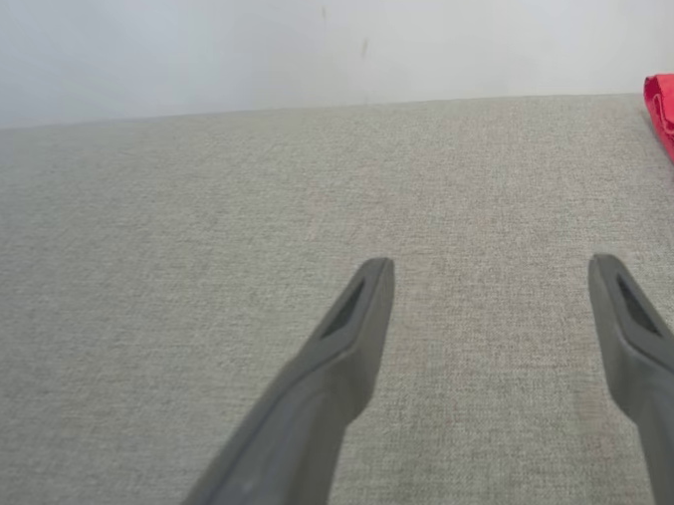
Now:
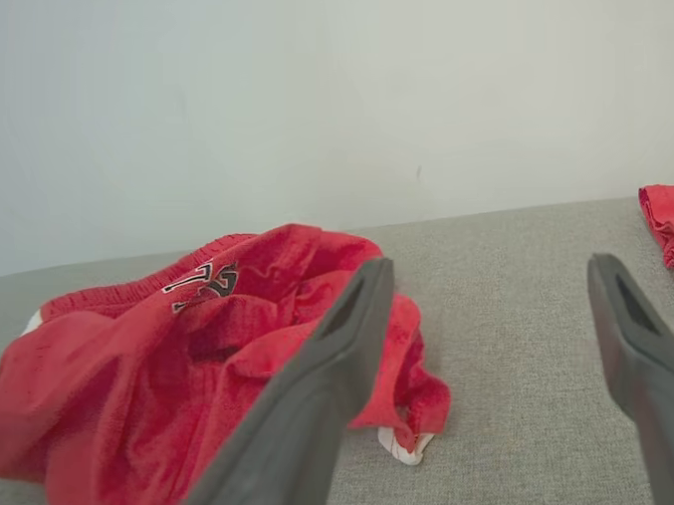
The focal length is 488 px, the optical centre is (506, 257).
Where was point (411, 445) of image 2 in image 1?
hidden
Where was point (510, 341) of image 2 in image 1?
[451, 280]
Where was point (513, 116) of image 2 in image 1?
out of view
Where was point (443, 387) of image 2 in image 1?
hidden
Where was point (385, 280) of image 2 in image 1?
on the gripper
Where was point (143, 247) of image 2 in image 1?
[18, 121]
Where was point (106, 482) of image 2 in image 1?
out of view
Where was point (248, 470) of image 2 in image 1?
on the gripper
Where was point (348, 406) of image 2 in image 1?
on the gripper
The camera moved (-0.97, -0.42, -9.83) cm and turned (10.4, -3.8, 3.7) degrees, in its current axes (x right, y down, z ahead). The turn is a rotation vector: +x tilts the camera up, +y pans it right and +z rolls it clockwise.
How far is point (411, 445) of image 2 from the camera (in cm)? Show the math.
Same point in image 1: hidden, so can't triangulate
Depth by eye ~ 21.8 cm
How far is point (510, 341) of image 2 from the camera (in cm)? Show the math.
Same point in image 1: (451, 280)
Lens distortion: small
Corrected for the turn = (451, 280) rotated by (-10.4, 3.8, -3.7) degrees = (487, 373)
Parallax in y = 373 - 341 = 32 px
Pixels from centre = 373 - 257 = 116 px
Depth = (focal length * move down - pixels from centre * move ahead) / parallax = (488 * (-0.42) - 116 * (-9.83)) / 32 = (-204.96 - (-1140.28)) / 32 = 935.32 / 32 = 29.2 cm
